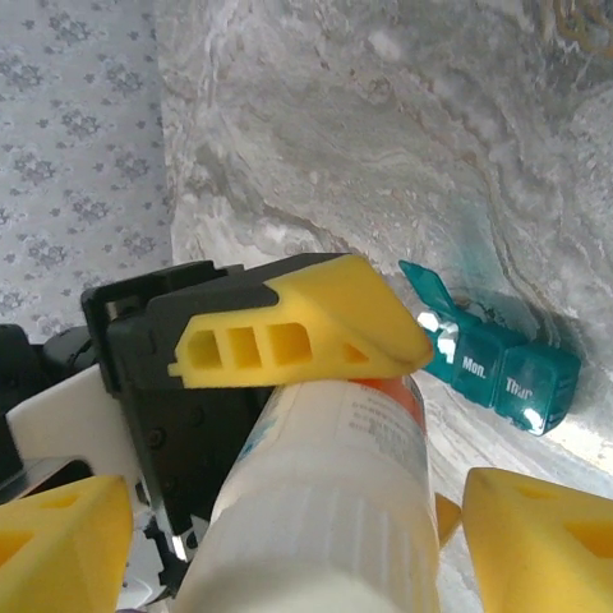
How far away does the teal-blue pill box at [501, 364] sit from the point where this was shot?
A: 9.8 inches
B: 5.7 inches
C: 1.9 inches
D: 3.3 inches
A
The teal-blue pill box at [501, 364] - right of the hand or not?
A: No
B: Yes
B
The gripper needs to line up with the lid at [424, 287]; what side-to-side move does that take?
A: left 2.8 inches
B: right 2.8 inches
B
Report the depth value at the lid at [424, 287].
A: 4.8 inches
B: 10.5 inches
B
